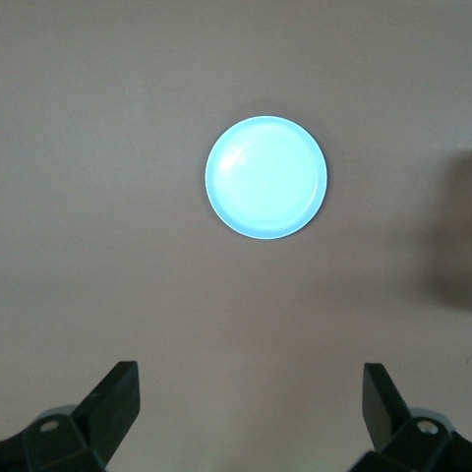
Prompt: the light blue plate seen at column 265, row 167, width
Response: 0.185 meters.

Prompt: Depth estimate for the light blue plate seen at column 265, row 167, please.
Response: 0.590 meters.

